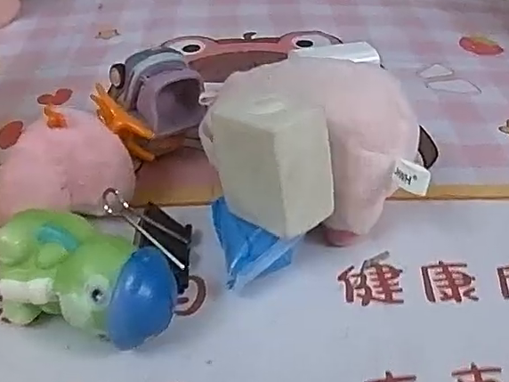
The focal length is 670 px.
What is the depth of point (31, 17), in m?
0.517
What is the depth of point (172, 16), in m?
0.512
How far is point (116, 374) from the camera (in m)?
0.253
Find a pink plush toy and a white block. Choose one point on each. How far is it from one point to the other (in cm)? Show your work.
Pink plush toy: at (60, 161), depth ~ 28.9 cm
White block: at (268, 142), depth ~ 24.6 cm
Difference across the image ~ 9.9 cm
Depth difference = 28.9 - 24.6 = 4.3 cm
Distance = sqrt(difference across the image**2 + depth difference**2) = sqrt(9.9**2 + 4.3**2) = 10.8 cm
